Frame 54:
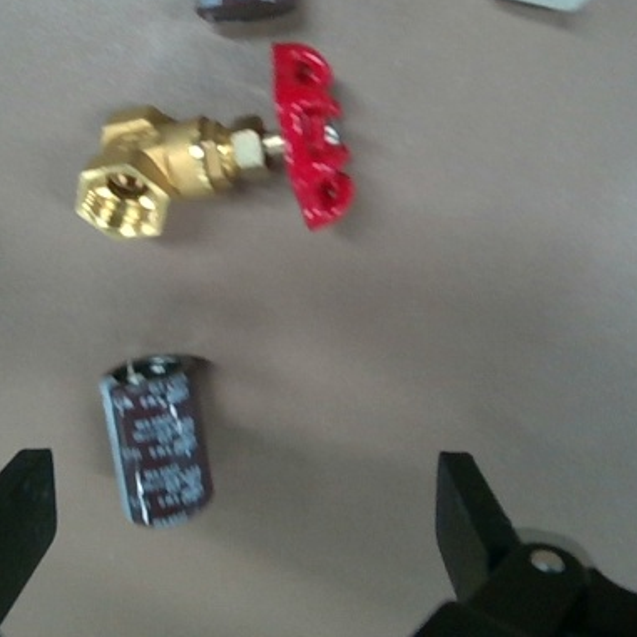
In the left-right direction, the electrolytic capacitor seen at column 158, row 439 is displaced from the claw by 2.9 centimeters to the left.
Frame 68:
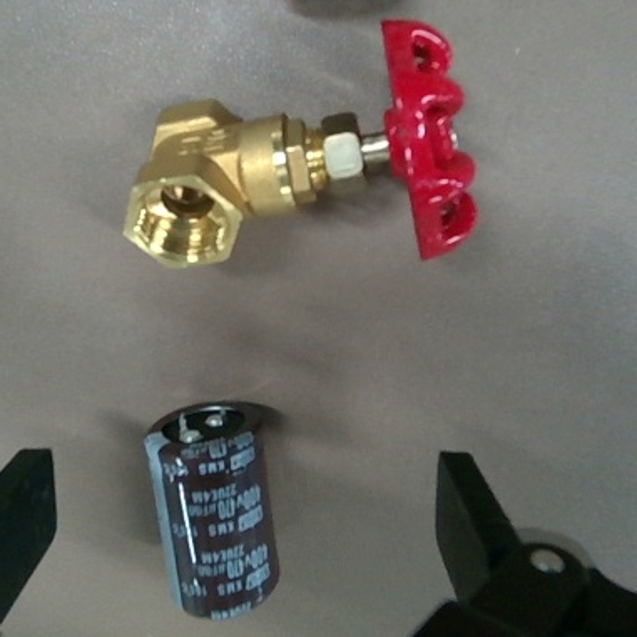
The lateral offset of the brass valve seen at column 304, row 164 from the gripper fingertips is 1.4 centimeters to the right.
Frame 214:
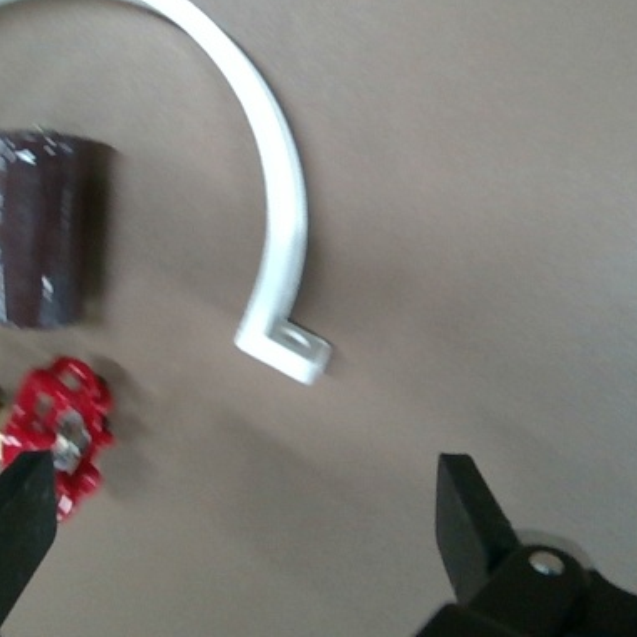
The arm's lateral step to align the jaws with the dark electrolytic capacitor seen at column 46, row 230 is 6.5 centimeters to the left.
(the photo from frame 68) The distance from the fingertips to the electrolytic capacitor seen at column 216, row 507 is 0.9 centimeters.
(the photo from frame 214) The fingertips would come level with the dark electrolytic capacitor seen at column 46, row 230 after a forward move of 4.4 centimeters.
